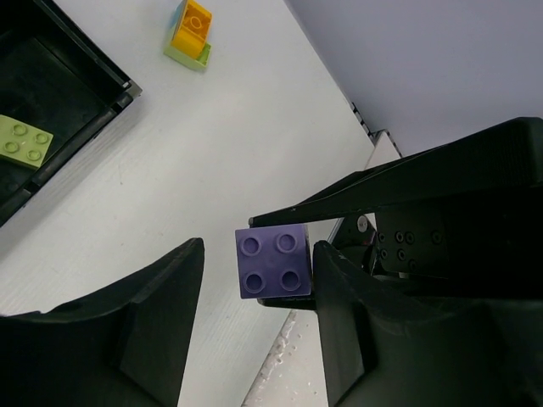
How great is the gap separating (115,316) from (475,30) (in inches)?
23.30

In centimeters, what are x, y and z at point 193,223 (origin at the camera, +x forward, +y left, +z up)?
(39.1, 8.9, -1.7)

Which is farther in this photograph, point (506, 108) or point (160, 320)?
point (506, 108)

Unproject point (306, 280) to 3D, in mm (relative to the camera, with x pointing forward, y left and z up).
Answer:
(147, -17, -32)

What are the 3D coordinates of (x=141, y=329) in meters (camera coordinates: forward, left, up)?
(0.078, 0.030, -0.029)

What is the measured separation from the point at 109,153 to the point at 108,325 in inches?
12.32

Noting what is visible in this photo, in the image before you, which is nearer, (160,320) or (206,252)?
(160,320)

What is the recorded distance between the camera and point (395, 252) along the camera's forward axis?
0.18 meters

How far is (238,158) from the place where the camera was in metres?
0.44

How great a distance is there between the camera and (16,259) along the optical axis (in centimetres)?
28.1

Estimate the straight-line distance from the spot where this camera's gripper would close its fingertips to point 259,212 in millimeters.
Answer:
306

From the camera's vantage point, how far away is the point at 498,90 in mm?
519

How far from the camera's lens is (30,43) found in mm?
296

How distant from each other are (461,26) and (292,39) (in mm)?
248

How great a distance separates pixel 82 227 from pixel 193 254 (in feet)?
0.79

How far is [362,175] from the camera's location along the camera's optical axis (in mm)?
180

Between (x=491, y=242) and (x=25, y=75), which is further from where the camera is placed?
(x=25, y=75)

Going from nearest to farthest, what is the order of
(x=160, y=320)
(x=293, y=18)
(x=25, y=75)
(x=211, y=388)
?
(x=160, y=320), (x=25, y=75), (x=211, y=388), (x=293, y=18)

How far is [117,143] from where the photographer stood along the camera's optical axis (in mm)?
341

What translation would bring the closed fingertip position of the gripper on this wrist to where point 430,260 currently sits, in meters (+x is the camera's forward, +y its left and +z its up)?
(0.012, -0.085, -0.009)

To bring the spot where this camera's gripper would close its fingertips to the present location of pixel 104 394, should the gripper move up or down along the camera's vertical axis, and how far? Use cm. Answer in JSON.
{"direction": "down", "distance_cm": 2.1}

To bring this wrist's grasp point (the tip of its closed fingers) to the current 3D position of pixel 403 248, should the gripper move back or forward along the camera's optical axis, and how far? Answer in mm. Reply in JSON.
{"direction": "forward", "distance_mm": 28}

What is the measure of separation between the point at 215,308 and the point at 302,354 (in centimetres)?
17.2

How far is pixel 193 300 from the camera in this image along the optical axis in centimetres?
13.0

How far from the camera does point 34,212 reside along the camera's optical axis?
0.29m

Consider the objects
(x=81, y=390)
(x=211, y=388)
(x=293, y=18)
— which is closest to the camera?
(x=81, y=390)

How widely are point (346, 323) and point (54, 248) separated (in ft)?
1.00
